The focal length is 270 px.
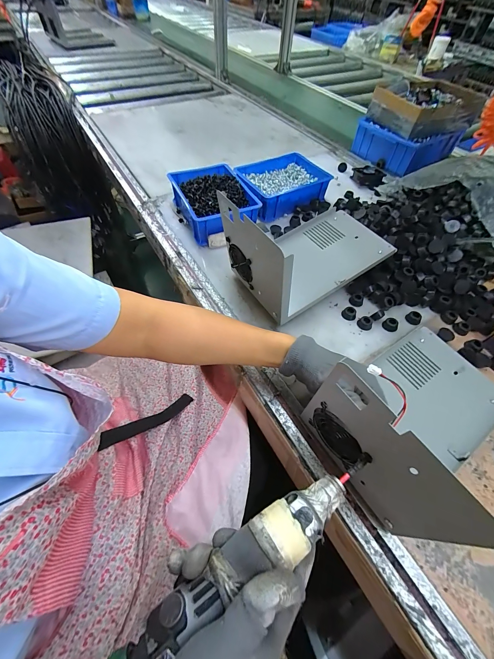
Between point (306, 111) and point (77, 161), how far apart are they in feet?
2.844

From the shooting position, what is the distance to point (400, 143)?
0.724m

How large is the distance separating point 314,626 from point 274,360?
51.6 cm

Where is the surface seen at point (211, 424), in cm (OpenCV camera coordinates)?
(-6.3, 16.8, 47.4)

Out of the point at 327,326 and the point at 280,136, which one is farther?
the point at 280,136

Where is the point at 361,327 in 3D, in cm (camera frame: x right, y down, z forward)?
(19.5, -0.4, 45.9)

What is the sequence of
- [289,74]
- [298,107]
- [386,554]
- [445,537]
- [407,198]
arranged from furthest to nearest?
[289,74]
[298,107]
[407,198]
[386,554]
[445,537]

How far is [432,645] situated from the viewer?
0.818 feet

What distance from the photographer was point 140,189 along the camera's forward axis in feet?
2.219

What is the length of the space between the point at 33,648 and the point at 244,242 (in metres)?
0.498

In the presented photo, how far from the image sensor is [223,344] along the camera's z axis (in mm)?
329

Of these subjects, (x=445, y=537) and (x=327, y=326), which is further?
(x=327, y=326)

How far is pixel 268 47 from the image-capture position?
6.304 feet

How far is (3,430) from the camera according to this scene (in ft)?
0.609

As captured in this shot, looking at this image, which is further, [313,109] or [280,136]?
[313,109]

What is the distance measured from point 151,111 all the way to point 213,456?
115.0 cm

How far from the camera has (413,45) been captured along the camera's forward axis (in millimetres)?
1827

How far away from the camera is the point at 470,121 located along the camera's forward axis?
2.482 ft

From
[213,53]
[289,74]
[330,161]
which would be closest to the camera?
[330,161]

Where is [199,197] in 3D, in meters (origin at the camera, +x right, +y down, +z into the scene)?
(-0.099, -0.274, 0.560)

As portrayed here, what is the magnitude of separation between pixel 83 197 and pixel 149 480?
1.036 metres

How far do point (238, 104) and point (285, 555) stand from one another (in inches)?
52.92

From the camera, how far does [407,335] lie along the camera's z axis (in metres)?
0.441
